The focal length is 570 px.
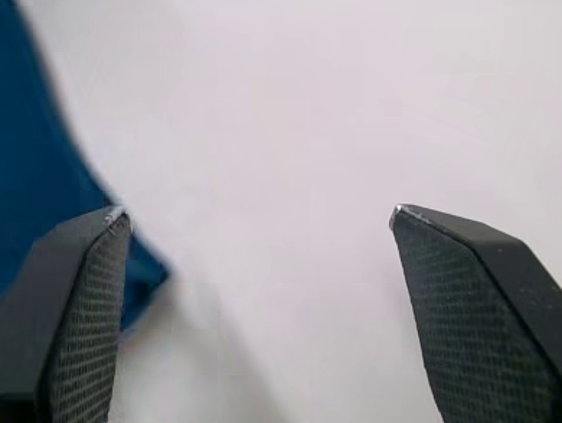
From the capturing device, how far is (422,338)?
0.329ft

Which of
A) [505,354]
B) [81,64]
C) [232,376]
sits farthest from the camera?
[81,64]

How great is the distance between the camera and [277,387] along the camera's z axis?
14.6 centimetres

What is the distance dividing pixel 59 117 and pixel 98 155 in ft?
0.062

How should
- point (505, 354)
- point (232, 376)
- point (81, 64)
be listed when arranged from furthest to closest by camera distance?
point (81, 64)
point (232, 376)
point (505, 354)

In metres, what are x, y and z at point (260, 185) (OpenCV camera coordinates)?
(-0.006, -0.008, 0.168)

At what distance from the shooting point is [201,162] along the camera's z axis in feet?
0.560

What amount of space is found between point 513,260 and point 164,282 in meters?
0.100

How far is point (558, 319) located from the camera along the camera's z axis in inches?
2.73

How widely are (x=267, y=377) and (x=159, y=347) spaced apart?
0.095 feet

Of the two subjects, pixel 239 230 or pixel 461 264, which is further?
pixel 239 230

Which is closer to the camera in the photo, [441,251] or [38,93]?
[441,251]

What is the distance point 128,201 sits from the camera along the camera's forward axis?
0.541ft

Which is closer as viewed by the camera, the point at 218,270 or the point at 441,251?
the point at 441,251

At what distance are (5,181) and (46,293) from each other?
0.357ft

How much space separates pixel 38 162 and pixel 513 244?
13.4 cm

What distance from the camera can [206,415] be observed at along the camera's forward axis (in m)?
0.143

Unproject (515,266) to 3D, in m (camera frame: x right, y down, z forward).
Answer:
(0.030, 0.007, 0.076)

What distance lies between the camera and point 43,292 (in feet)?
0.220

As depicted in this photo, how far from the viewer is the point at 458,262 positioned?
0.083m

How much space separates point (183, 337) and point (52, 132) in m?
0.075

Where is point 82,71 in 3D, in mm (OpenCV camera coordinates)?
(-68, -48, 184)

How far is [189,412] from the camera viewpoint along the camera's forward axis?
5.62 inches
